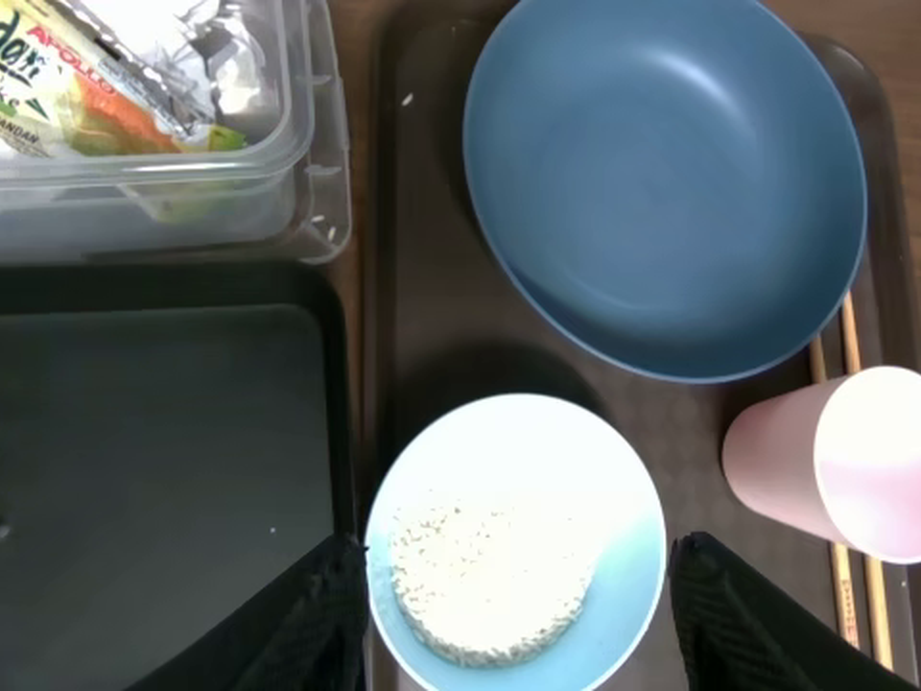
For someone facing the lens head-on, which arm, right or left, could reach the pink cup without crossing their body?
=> Left
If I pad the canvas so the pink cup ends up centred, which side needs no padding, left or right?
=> Left
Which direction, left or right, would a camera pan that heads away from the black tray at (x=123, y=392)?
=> Right
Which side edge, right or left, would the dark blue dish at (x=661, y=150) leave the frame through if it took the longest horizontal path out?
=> Left
